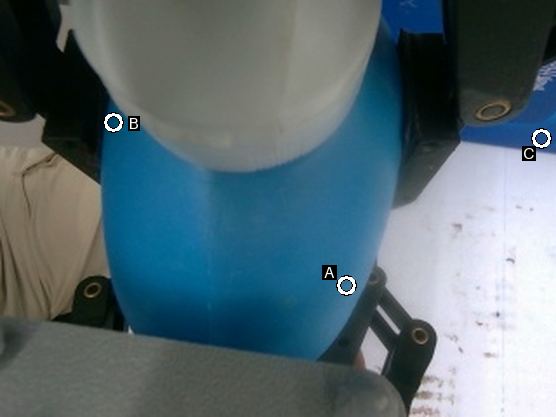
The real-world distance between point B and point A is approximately 5.8 cm.
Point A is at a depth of 7.6 cm.
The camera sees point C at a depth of 29.9 cm.
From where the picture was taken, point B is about 7.9 cm away.
